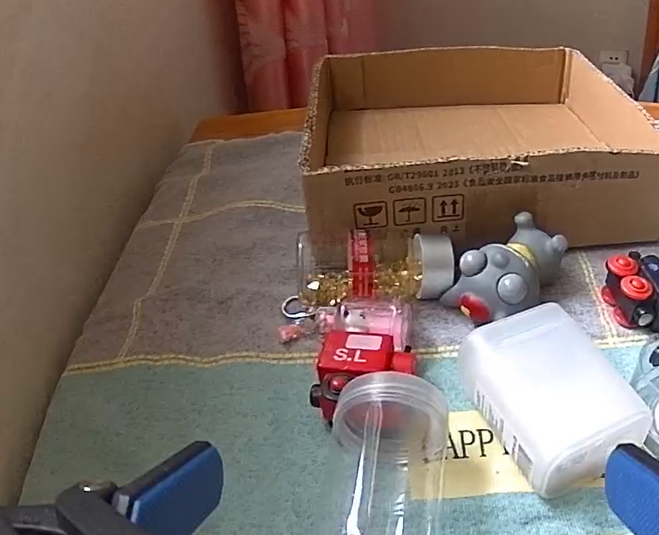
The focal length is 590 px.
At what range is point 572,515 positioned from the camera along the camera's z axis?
0.23 m

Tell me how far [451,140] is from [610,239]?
181mm

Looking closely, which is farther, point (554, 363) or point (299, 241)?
point (299, 241)

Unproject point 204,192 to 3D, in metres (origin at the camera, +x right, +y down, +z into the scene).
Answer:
(-0.109, -0.065, 0.498)

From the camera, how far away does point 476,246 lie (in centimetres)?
38.4

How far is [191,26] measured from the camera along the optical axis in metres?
0.67

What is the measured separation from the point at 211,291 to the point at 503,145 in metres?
0.28

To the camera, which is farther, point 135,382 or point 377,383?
point 135,382

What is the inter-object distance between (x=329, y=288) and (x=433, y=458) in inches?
4.71

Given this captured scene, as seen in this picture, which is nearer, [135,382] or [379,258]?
[135,382]

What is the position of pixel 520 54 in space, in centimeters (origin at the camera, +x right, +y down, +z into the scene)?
(18.4, -21.7, 54.0)

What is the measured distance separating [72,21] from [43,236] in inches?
6.59

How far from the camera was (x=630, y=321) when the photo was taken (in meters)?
0.32

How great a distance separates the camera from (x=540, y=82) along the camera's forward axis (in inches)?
21.86

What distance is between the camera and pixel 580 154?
1.110 feet

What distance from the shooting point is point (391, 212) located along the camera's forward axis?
37.1 cm

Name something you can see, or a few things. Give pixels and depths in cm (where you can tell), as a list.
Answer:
- cloth-covered bench (170, 284): 40.5 cm
- open cardboard box (486, 190): 35.8 cm
- clear plastic jar (387, 466)
- white rectangular container (553, 395): 24.5 cm

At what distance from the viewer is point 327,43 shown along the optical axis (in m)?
0.82
